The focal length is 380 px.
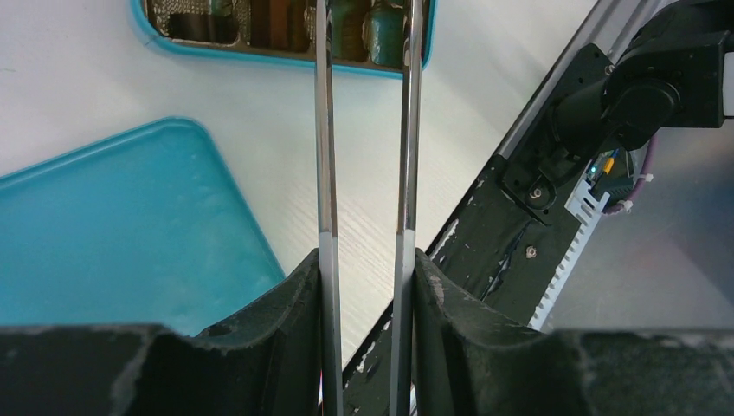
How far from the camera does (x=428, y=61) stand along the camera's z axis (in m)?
0.34

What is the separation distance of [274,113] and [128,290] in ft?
0.52

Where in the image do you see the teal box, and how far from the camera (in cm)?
(260,54), 27.2 cm

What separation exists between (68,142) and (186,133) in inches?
2.79

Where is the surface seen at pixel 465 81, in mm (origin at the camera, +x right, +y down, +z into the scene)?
(85, -118, 346)

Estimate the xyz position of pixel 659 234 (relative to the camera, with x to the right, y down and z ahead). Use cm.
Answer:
(31.1, 2.7, 40.3)

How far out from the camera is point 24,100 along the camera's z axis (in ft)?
0.78

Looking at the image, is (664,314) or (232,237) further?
(664,314)

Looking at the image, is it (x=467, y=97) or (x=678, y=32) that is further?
(x=467, y=97)

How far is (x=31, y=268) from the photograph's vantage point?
227 mm

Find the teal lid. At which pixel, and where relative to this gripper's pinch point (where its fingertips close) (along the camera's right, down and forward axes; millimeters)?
[112, 235], offset (-168, -2, 93)

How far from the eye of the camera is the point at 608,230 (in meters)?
0.38

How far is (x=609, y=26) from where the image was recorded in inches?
16.37

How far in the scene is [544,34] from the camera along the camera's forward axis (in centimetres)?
38.4

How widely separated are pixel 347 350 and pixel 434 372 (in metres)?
0.21

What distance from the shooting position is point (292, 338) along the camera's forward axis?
7.9cm

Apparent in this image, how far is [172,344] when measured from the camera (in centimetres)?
3.8

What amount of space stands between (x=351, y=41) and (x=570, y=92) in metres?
0.23

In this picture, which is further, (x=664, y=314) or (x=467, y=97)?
(x=664, y=314)
